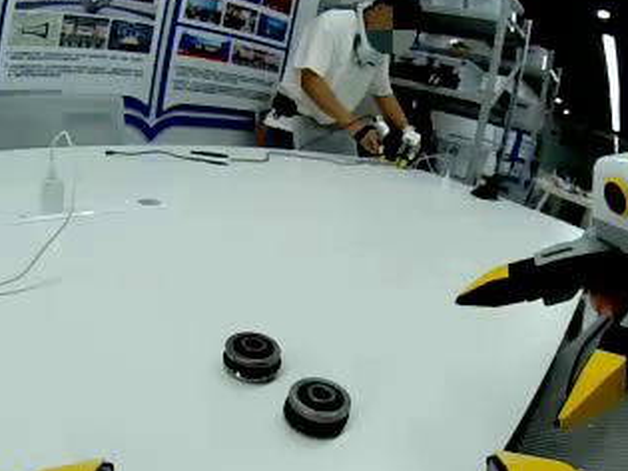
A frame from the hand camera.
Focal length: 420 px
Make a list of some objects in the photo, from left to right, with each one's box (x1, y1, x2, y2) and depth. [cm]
1. white power adapter: [38, 164, 66, 216]; 50.4 cm
2. black round wheel: [223, 331, 281, 383]; 29.8 cm
3. black round wheel: [283, 377, 351, 439]; 25.8 cm
4. white storage bin: [433, 110, 502, 178]; 289.5 cm

